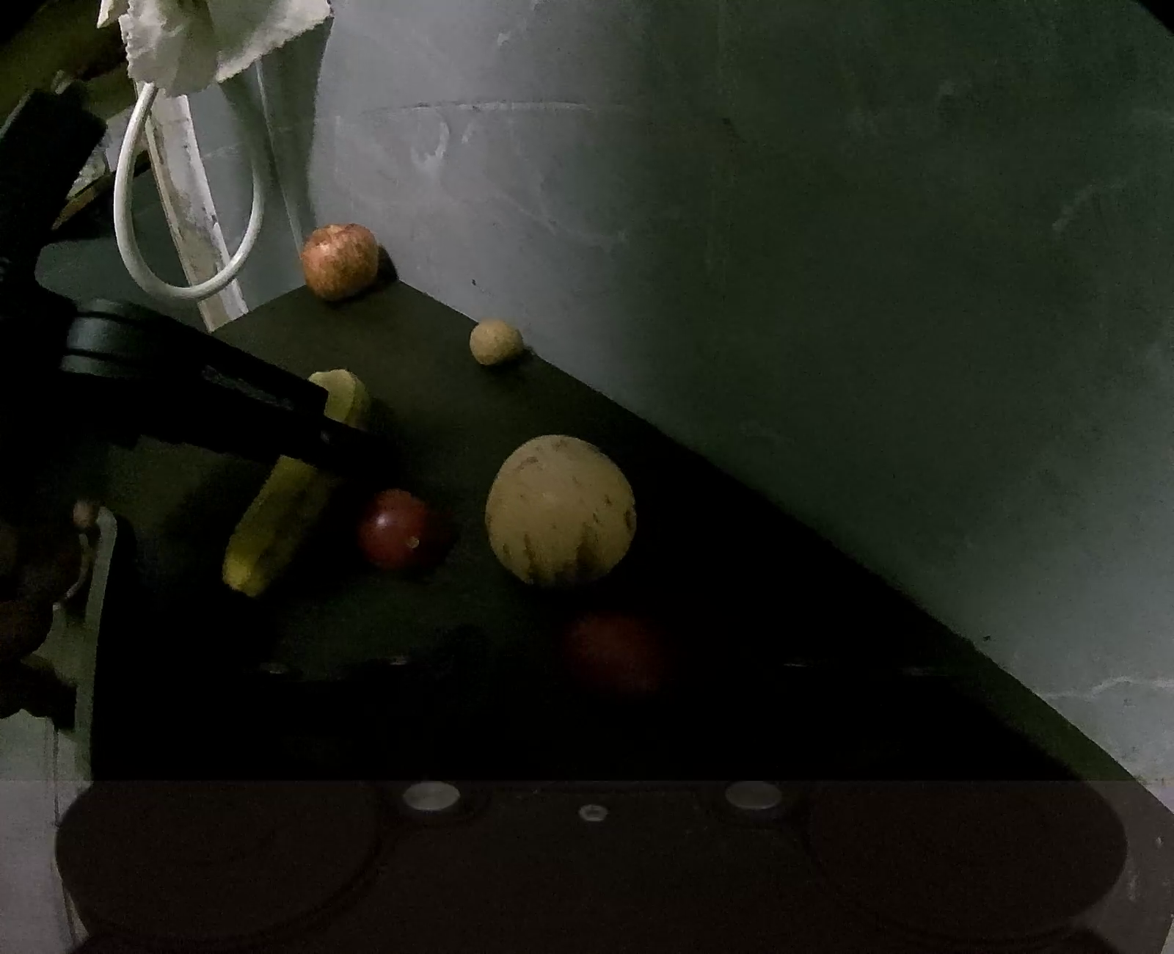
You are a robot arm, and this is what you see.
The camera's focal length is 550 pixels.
Smaller in real life: the small tan round fruit at (497, 340) or the red-yellow apple?
the small tan round fruit

To be centred horizontally in the shot, must the red-yellow apple move to the right or to the left?
right

In the image, is the banana up or down from the small tan round fruit at (497, 340)?
down

Which 3D move takes the small tan round fruit at (497, 340) to the red-yellow apple at (338, 261), stated as camera left/right, up/down and forward/back distances? (Unit: centimetres) Round it.
14 centimetres to the left; 9 centimetres up; 6 centimetres forward

Moving the pale yellow melon so it sits at the red-yellow apple: farther from the camera, or closer to the camera?
farther

Is the banana a place that the red-yellow apple reaches by moving closer to the camera or farther from the camera?
closer

